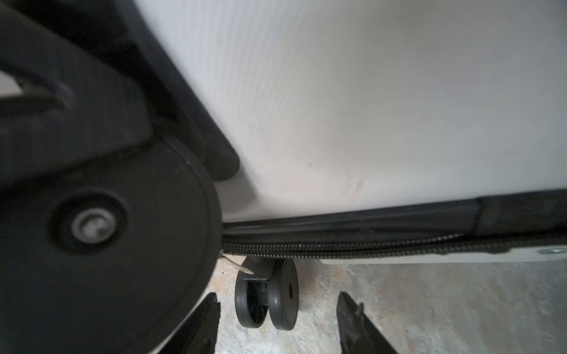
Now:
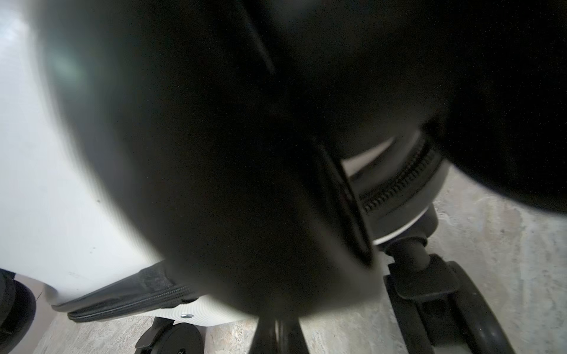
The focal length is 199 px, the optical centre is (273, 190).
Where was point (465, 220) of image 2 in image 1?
out of view
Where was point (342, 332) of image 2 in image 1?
[475, 308]
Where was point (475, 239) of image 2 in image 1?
out of view
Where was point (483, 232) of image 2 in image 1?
out of view
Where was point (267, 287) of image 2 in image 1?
moved
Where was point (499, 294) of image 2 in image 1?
out of view
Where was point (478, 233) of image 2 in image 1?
out of view
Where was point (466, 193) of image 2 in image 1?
out of view
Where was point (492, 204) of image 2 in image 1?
out of view
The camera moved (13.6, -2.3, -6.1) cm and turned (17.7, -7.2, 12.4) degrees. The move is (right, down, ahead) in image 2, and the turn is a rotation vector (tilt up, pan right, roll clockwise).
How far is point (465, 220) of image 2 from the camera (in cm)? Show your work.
In image 1: out of view, so can't triangulate
Estimated depth ≈ 15.8 cm
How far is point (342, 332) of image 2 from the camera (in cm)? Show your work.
In image 1: (475, 308)
Lens distortion: small, but non-square pixels can throw off triangulation
Estimated depth ≈ 16.5 cm
